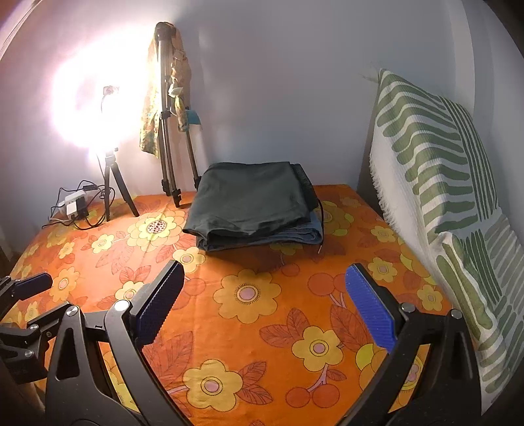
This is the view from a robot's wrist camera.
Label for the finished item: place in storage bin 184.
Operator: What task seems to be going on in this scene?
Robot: Clothes or other fabric items appear to be getting folded and stacked.
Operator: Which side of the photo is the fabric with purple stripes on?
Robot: The right, but its stripes are green.
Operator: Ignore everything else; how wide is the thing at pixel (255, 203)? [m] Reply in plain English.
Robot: The thing at pixel (255, 203): about 0.260 m.
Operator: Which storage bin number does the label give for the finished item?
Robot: The label says it goes in storage bin 184.
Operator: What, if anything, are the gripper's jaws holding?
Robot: Nothing; they are empty.
